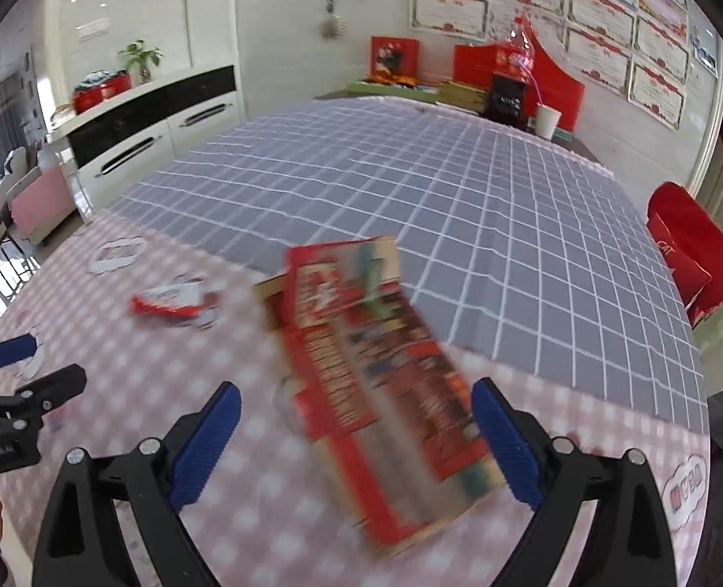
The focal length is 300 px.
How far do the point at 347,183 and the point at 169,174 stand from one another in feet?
0.955

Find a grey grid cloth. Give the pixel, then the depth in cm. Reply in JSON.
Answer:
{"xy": [424, 179], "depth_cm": 34.8}

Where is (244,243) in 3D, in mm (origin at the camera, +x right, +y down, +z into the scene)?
(-106, -46, 255)

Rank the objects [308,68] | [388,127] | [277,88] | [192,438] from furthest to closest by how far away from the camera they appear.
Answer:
[277,88] > [308,68] > [388,127] > [192,438]

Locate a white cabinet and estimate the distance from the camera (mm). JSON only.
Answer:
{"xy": [147, 131], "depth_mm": 829}

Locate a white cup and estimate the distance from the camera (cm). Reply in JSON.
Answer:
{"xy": [547, 119], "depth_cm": 59.5}

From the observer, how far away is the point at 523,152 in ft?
1.582

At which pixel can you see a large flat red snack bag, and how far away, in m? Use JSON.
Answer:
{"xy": [376, 384], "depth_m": 0.153}

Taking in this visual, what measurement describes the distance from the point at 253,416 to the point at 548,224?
0.356 metres

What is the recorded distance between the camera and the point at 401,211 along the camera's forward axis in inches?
11.57

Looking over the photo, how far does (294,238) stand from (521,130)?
727 millimetres

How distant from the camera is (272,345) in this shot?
0.185 meters

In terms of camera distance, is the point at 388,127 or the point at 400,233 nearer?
the point at 400,233

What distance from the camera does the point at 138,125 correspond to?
2.533 ft

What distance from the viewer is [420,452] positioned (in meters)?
0.127

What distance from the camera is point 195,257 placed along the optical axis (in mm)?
241

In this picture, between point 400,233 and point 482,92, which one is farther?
point 482,92

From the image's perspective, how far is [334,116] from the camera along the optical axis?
54.4cm

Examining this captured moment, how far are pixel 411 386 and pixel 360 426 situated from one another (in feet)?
0.109

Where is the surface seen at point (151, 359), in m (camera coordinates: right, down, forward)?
(-0.147, 0.046, 0.170)

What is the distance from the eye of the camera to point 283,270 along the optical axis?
0.231m
